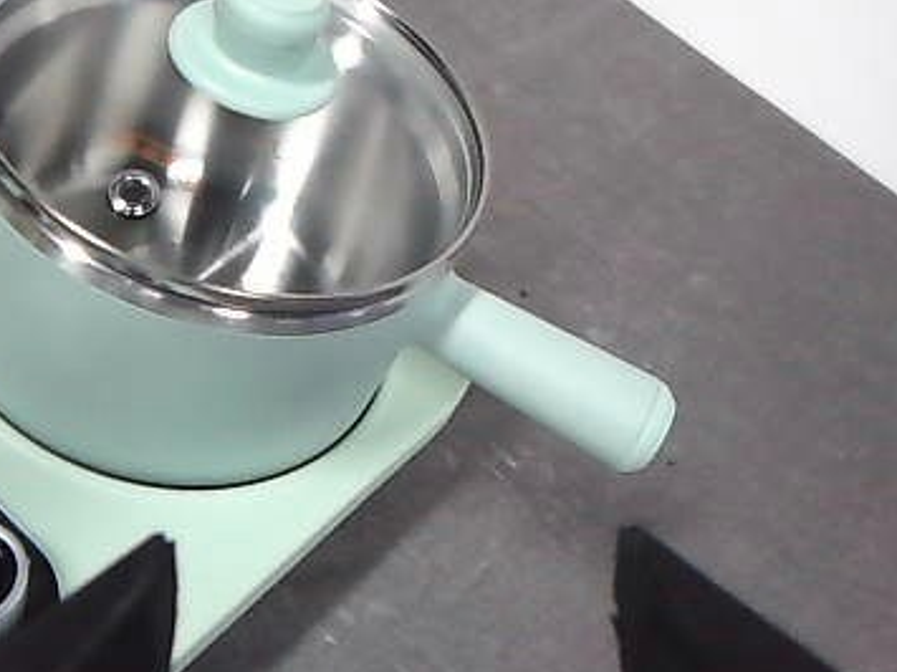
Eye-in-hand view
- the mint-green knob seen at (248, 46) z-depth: 30.8 cm
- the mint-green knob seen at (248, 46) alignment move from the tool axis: Left: 4.0 cm, then up: 2.4 cm
